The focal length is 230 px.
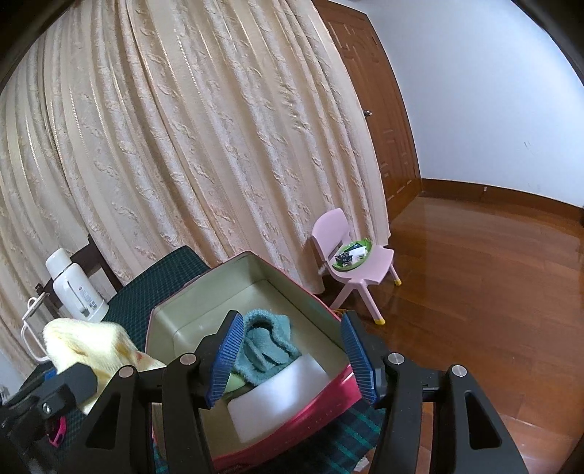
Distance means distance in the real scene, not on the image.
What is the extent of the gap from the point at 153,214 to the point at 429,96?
7.474 ft

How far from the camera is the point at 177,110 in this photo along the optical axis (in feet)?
2.041

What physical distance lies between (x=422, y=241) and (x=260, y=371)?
160.1cm

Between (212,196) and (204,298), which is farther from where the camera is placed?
(212,196)

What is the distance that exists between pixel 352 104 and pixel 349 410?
1346 millimetres

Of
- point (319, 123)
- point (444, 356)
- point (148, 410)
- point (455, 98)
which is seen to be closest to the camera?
point (148, 410)

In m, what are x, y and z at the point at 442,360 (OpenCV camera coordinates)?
(0.645, 0.450, 0.738)

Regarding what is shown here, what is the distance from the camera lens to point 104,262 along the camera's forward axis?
61.0cm

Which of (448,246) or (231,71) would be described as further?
(448,246)

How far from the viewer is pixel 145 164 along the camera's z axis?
613 millimetres

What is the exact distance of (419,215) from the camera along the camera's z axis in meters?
1.732

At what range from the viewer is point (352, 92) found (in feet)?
3.260

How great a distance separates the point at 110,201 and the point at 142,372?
85.8 centimetres

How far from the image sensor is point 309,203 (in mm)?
1081

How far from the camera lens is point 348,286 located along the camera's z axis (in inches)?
39.01

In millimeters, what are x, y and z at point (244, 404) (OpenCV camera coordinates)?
(-38, 116, 146)

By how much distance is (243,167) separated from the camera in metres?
0.810
